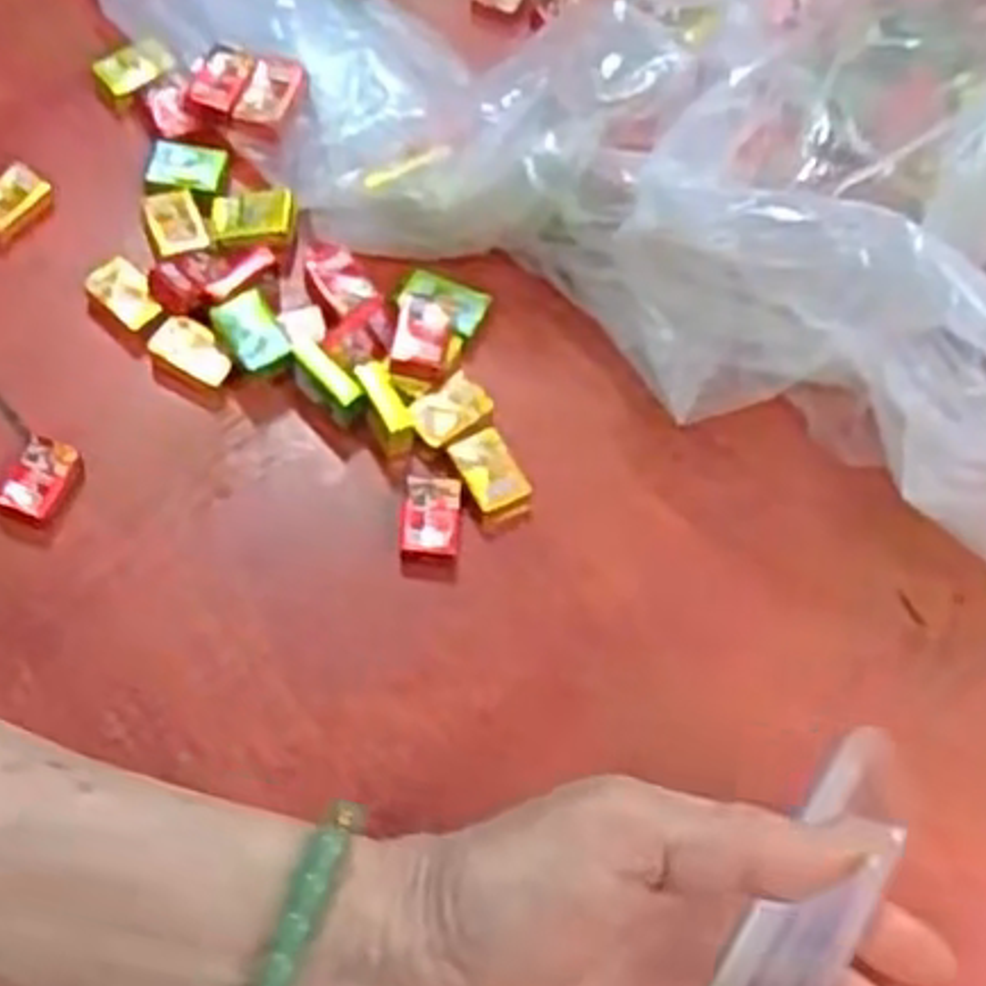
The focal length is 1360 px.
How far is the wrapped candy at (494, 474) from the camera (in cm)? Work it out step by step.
Edges: (471, 433), (515, 516)
Actual size ≈ 2.8 cm
Size in the image = √((515 − 471)² + (516 − 433)²) = 94 px
Distance from the camera = focal length × actual size ÷ size in the image = 1360 × 2.8 ÷ 94 = 40.5 cm
